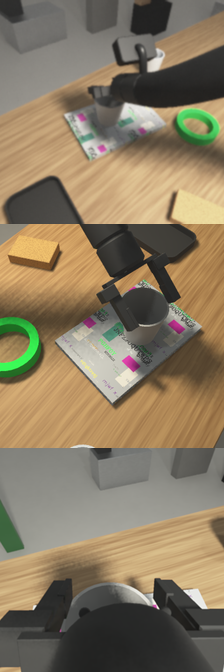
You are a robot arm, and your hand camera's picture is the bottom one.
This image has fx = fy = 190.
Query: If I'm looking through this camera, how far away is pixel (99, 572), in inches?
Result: 11.6 in
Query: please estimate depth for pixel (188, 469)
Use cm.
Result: 232.0 cm
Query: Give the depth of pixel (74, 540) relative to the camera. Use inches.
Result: 66.1 in
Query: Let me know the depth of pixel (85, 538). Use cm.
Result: 169.2 cm
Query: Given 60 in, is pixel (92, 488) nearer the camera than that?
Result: No
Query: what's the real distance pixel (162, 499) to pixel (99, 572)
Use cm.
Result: 197.5 cm
